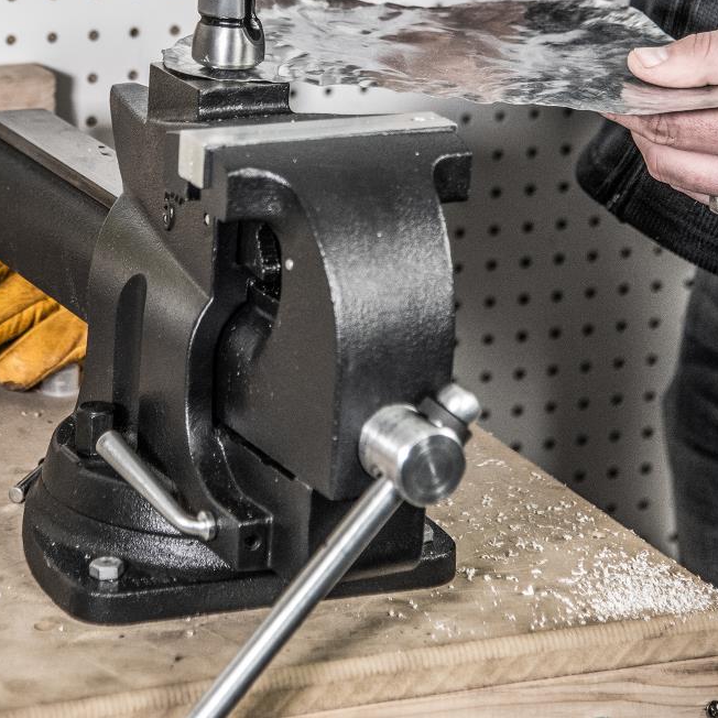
### I'm curious how wide the metal rod at pixel 152,487 is.
1.1 cm or so.

### Can u tell how long the vise jaw plate at pixel 294,133 is
It measures roughly 12.8 cm.

